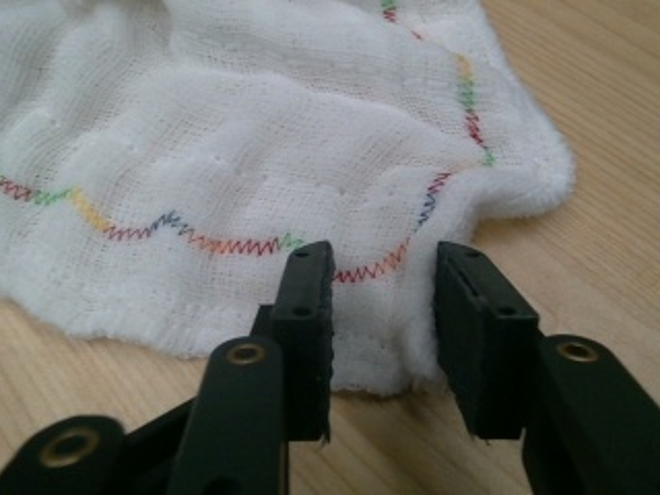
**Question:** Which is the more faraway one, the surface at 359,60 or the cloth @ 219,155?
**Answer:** the surface at 359,60

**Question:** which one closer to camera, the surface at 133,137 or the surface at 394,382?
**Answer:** the surface at 394,382

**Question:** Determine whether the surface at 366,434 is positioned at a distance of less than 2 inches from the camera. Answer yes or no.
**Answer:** no

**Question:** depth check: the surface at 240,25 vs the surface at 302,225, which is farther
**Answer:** the surface at 240,25

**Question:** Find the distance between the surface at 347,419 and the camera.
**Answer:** about 4.1 inches

